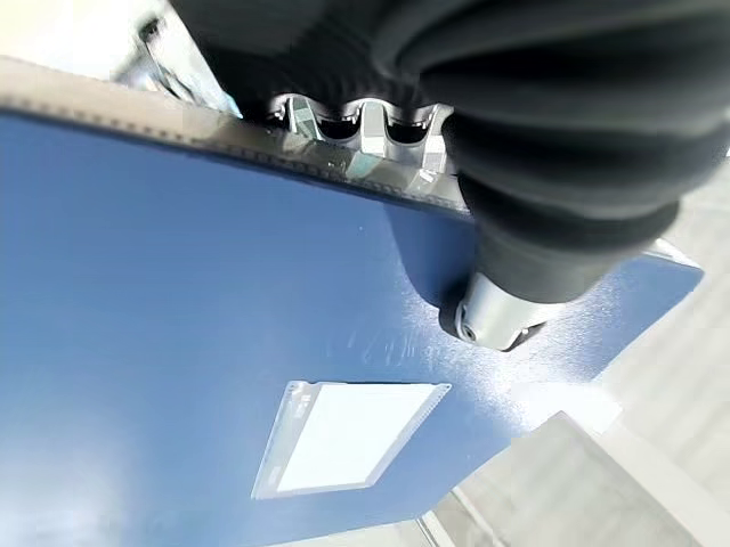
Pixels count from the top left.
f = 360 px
i need the depth for the spot at (22, 378)
A rough figure will do. It's 3 in away.
Guess how far the spot at (254, 146) is from the lens. A rough figure will do. Around 3 in.
The spot at (390, 197) — depth? A rough figure will do. Roughly 3 in.
In this image, is the spot at (264, 440) over 4 in away from the camera? Yep
